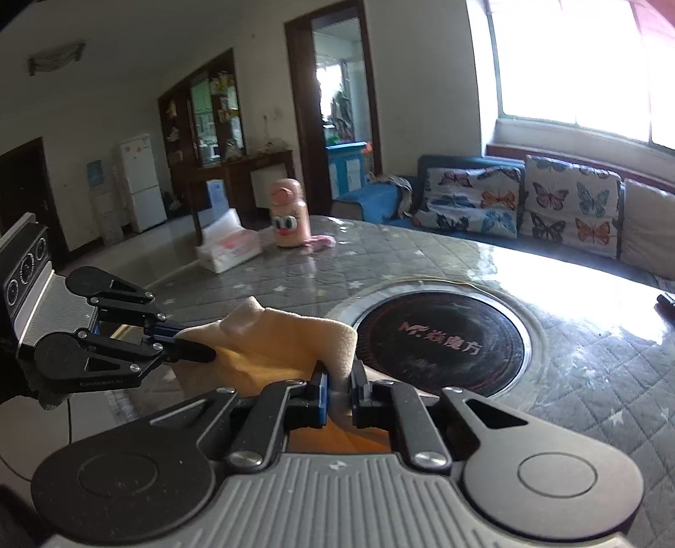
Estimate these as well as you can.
<question>How much jaw opening does the pink duck-face bottle require in cm?</question>
<answer>8.5</answer>
<question>Give me the range from the camera to the pink duck-face bottle. Answer in cm.</question>
<answer>67.9</answer>
<question>How far are the round black hob seen at (432, 341) and the pink duck-face bottle seen at (289, 213) from each other in cm?</question>
<answer>43.8</answer>
